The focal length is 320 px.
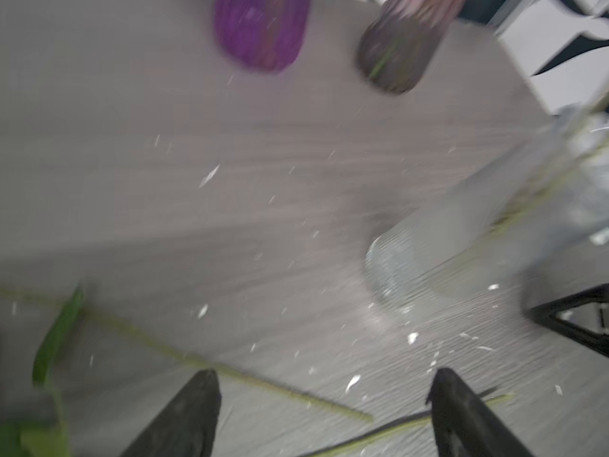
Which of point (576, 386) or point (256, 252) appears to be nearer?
point (256, 252)

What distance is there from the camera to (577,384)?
0.35 metres

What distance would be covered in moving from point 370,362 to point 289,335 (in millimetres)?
77

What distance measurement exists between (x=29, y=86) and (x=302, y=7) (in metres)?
0.26

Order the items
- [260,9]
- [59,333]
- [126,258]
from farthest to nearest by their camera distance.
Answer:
[260,9] → [126,258] → [59,333]

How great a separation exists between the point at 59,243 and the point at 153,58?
8.02 inches

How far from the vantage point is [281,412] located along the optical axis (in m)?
0.25

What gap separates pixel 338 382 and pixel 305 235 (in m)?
0.12

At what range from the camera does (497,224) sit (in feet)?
0.66

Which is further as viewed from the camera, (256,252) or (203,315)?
(256,252)

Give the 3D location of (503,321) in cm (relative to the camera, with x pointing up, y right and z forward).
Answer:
(-9.7, 22.5, 34.9)

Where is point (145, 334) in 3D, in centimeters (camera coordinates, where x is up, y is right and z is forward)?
(-7.0, -11.3, 23.8)

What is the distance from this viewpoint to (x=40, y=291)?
22.8 cm

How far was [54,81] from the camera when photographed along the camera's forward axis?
289 millimetres

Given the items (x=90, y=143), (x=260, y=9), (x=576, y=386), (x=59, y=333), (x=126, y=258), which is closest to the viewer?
(x=59, y=333)

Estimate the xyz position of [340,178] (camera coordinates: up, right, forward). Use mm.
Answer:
(54, 43, 355)

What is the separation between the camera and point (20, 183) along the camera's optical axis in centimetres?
24.8

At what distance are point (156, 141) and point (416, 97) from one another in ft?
1.23

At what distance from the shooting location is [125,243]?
257 millimetres

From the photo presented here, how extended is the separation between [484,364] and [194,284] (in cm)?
29.0

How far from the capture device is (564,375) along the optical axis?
1.134 feet

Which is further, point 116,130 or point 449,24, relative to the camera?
point 449,24

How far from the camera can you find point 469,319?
1.101ft
